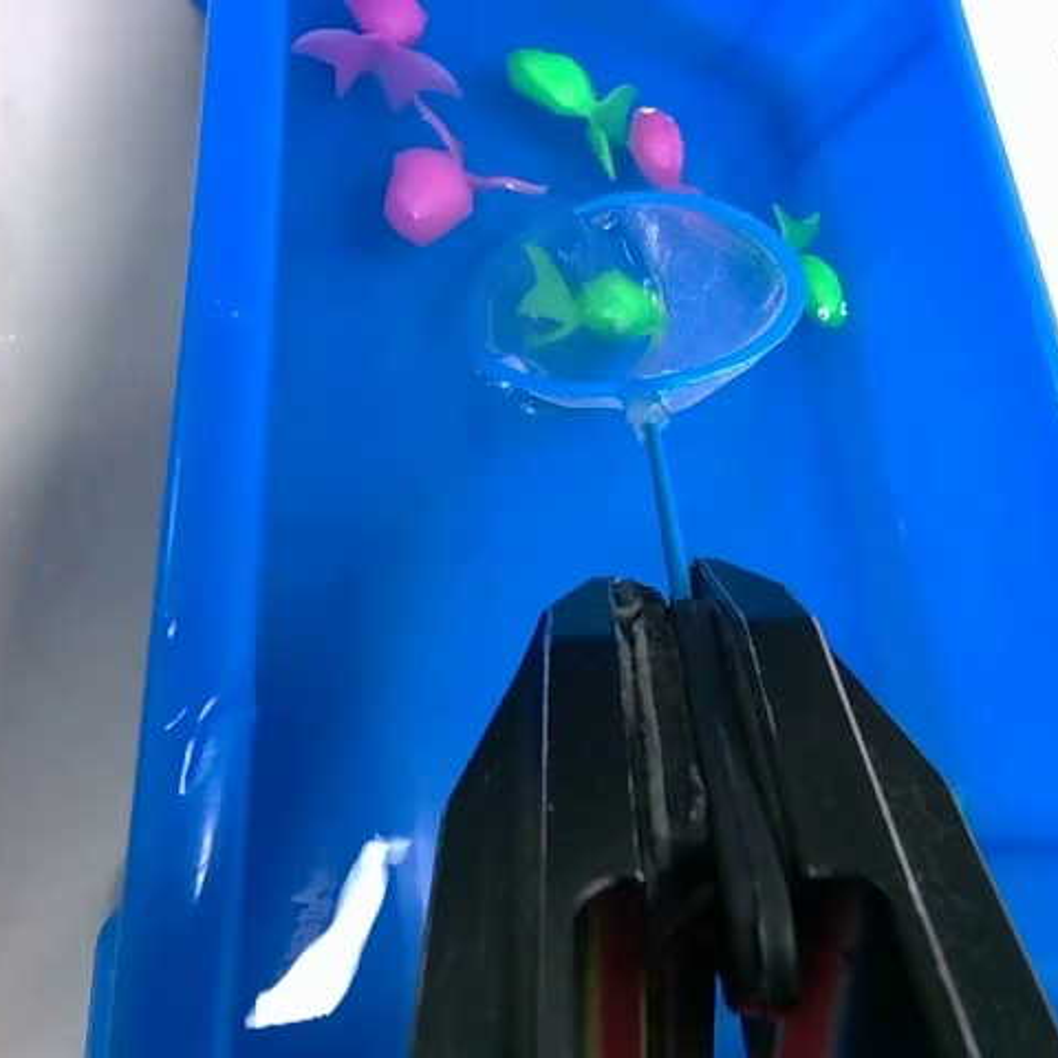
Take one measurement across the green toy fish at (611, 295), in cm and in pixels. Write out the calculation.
Actual span ≈ 3.0 cm
Edges: (525, 295), (660, 295)
Apparent span = 660 - 525 = 135 px
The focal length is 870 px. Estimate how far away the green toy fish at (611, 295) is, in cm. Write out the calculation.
Depth = focal length · actual span / apparent span = 870 · 3.0 / 135 = 19.3 cm
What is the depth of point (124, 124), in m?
0.177
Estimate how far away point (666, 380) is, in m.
0.170
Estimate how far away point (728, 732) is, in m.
0.066
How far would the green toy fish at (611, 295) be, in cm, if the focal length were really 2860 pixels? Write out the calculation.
Depth = focal length · actual span / apparent span = 2860 · 3.0 / 135 = 63.6 cm
